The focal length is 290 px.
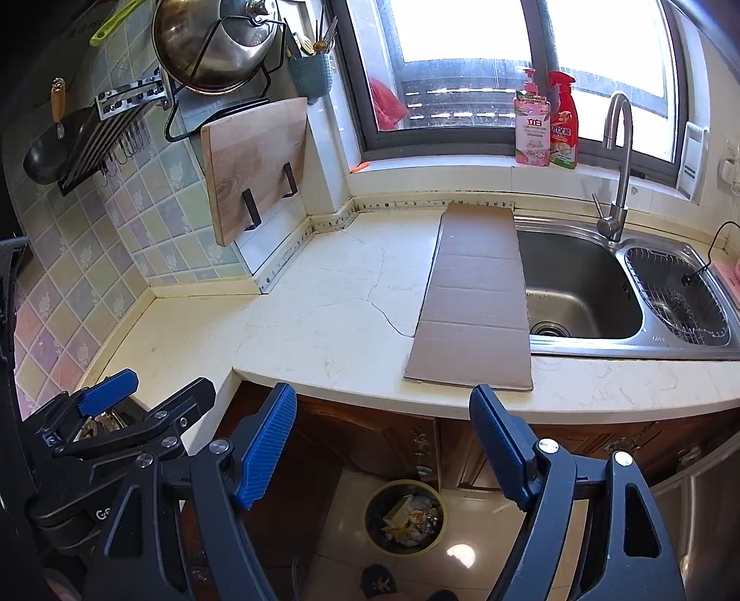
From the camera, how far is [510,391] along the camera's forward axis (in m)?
0.367

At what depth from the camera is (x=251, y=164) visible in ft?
1.534

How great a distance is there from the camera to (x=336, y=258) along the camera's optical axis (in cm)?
64.2

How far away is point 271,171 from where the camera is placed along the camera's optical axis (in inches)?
21.03

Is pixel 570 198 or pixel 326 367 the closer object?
pixel 326 367

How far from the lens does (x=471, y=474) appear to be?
71.5 centimetres

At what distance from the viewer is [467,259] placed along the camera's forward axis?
557mm

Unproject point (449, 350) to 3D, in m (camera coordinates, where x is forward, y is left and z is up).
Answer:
(0.422, -0.109, -0.054)

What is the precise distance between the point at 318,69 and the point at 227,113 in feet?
0.936

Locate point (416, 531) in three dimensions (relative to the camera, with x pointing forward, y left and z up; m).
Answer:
(0.825, -0.148, -0.781)

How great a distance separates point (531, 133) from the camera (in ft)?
1.873

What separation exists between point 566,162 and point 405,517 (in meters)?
1.252

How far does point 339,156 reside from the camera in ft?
2.353

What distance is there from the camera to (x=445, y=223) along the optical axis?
2.171 ft

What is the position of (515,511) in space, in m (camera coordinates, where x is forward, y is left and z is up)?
(0.851, -0.550, -0.777)

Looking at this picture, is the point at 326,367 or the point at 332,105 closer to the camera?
the point at 326,367

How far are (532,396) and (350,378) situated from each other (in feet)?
0.876

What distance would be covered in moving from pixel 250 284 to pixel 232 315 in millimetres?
79

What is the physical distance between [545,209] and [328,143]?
2.016 feet

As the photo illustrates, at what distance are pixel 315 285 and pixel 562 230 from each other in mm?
630
